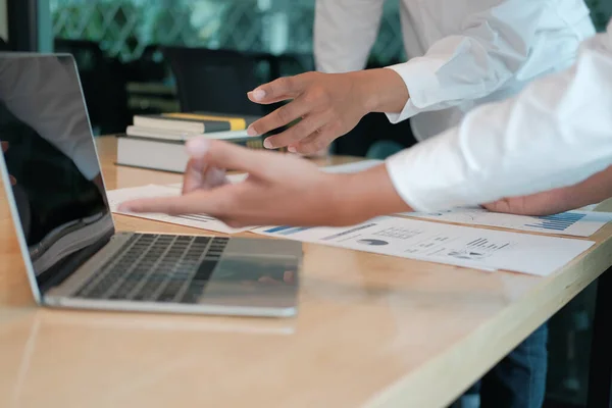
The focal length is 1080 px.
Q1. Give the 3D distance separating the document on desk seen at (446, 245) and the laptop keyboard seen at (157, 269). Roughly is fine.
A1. Approx. 0.29 metres.

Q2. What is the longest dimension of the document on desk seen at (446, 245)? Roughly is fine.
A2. Approx. 0.30 metres.

